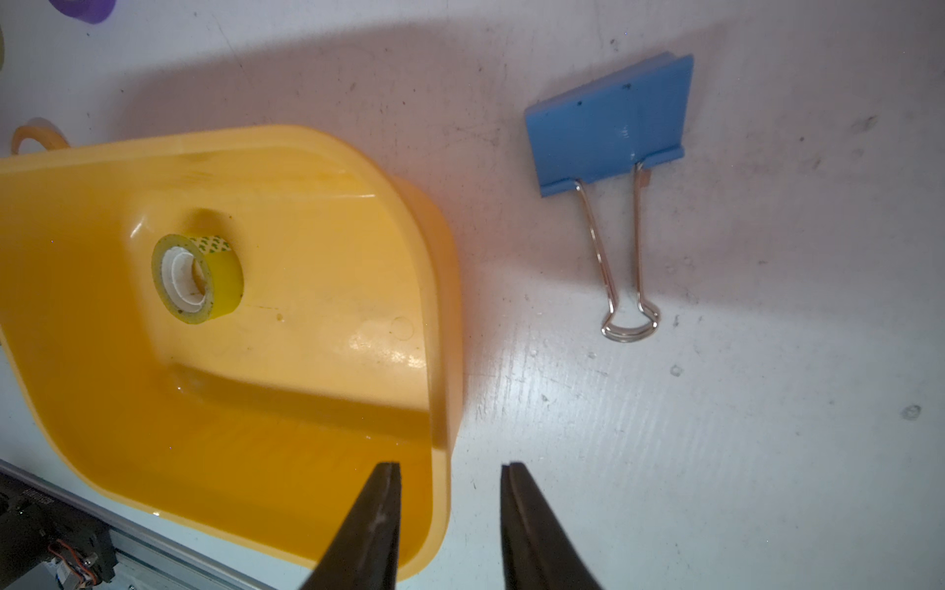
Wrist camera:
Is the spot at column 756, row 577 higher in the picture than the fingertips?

no

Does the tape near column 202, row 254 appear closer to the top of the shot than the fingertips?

yes

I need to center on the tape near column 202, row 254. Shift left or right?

left

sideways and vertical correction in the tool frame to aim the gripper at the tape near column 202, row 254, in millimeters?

142 millimeters left, 26 millimeters up

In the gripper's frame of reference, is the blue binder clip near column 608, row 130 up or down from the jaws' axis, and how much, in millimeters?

84 millimeters up

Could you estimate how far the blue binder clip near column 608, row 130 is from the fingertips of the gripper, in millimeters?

117 millimeters

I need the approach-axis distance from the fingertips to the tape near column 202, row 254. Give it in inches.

4.2 inches

